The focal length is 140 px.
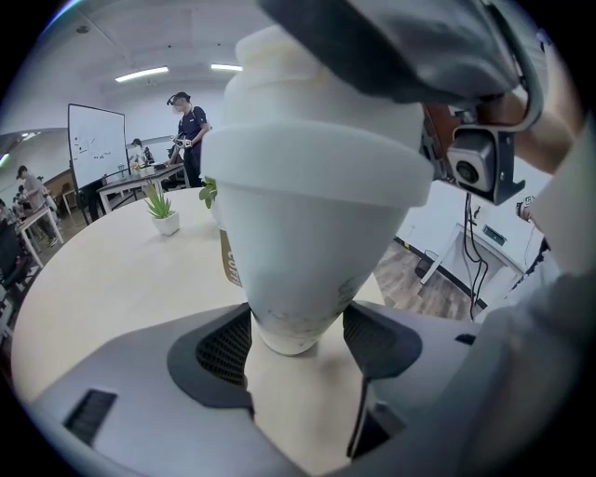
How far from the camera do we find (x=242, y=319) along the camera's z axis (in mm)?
71

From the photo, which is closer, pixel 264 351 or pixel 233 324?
pixel 233 324

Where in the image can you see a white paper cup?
(307, 224)

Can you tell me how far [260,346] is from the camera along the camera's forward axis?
0.126m

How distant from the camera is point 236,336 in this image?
0.064 meters

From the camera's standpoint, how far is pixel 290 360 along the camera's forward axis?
11.7cm

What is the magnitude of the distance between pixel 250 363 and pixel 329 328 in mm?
96

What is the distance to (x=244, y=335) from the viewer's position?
2.90 inches

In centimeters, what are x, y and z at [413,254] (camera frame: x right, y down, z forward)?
(167.1, 26.7, 169.0)

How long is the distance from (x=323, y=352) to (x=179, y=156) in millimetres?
3215

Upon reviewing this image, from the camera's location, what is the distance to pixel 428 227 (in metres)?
1.584

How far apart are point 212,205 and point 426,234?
8.078 feet

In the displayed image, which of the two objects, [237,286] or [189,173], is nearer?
[237,286]

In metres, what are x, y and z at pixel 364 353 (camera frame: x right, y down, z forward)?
(0.038, 0.067, 0.062)

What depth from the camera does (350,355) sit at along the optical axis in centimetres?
12.2

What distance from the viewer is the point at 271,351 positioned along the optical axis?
12.3 centimetres

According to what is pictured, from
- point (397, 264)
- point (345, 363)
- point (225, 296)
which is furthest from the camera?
point (397, 264)

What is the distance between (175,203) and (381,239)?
63.1cm
